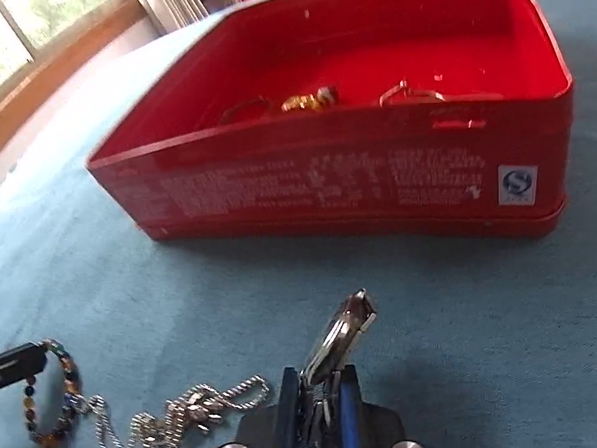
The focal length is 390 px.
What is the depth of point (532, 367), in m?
0.121
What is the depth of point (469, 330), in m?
0.137
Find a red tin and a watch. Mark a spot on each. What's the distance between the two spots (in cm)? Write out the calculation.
Red tin: pixel (350, 189), depth ≈ 15.6 cm
Watch: pixel (337, 354), depth ≈ 11.3 cm
Offset in the image plane ≈ 5.9 cm
Depth offset = 15.6 - 11.3 = 4.3 cm
Straight-line distance = √(offset in the image plane² + depth offset²) = √(5.9² + 4.3²) = 7.3 cm
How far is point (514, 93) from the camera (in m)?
0.202
